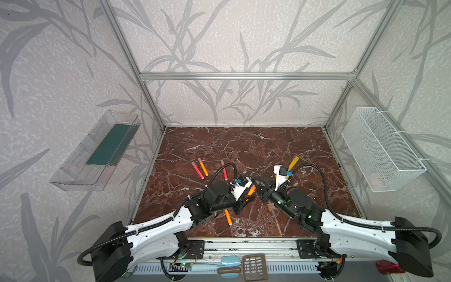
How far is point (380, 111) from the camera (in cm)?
77.9
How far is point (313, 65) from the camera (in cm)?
95.0
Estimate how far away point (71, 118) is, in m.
0.597
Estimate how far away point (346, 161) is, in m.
1.085
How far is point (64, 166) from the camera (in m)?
0.567
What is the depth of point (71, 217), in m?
0.598
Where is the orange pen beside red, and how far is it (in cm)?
(200, 159), 105.0 cm
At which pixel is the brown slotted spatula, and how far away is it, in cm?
(254, 268), 71.5 cm
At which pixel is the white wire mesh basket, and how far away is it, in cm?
(388, 161), 63.4 cm
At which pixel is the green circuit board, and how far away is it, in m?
(174, 267), 0.733 m
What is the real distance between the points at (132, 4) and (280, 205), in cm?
101.1
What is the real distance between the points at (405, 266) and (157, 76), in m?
1.229
